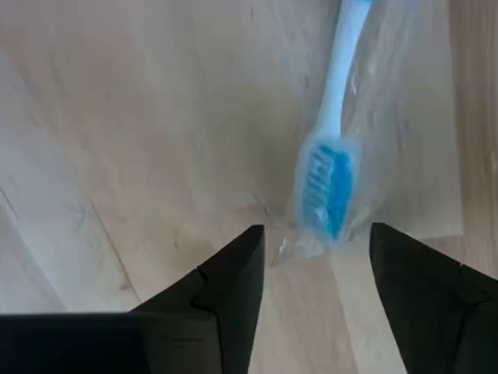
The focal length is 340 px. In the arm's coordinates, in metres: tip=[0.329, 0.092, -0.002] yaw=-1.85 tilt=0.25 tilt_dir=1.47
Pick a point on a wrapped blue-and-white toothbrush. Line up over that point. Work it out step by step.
Wrapped blue-and-white toothbrush: at (327, 182)
Going straight down, the gripper lands at: (326, 236)
Gap right in the image ≈ 0.000 m
Gap up in the image ≈ 0.020 m
Image right, in the arm's axes = (cos(yaw), sin(yaw)) = (cos(-1.85), sin(-1.85)) = (-0.276, -0.961)
Image up, in the arm's axes = (-sin(yaw), cos(yaw)) = (0.961, -0.276)
Move = gap right · image right + gap up · image up = 0.000 · (-0.276, -0.961) + 0.020 · (0.961, -0.276) = (0.019, -0.006) m
Goal = tip + move = (0.329, 0.092) + (0.019, -0.006) = (0.348, 0.086) m
Distance to move = √(0.019² + (-0.006)²) = 0.01992 m
Lined up before the move (within 0.02 m)? 0.01992 < 0.02, so yes
